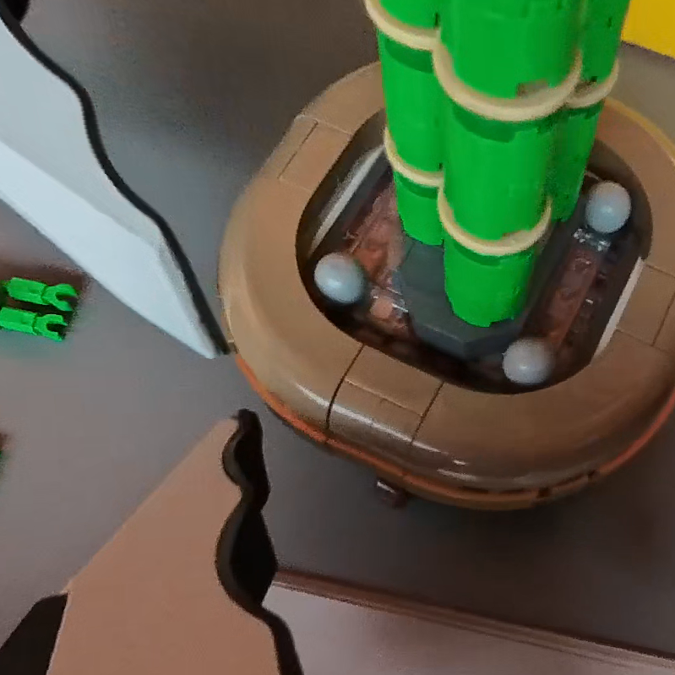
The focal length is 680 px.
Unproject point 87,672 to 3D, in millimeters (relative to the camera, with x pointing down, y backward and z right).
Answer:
(38, -80, -27)

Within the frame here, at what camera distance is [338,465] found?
0.174 meters

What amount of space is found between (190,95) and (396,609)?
0.164 metres

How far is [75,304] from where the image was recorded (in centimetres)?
20.6

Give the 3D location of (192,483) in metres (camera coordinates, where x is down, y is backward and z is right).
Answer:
(0.024, -0.113, -0.022)

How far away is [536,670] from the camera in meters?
0.141

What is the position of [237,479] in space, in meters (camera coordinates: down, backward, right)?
(0.024, -0.114, -0.015)

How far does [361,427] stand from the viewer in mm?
123

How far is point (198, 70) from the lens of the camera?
241 mm

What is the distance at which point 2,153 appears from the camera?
139 mm

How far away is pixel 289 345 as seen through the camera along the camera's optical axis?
0.430ft

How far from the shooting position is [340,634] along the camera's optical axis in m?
0.153

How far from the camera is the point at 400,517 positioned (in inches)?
6.49
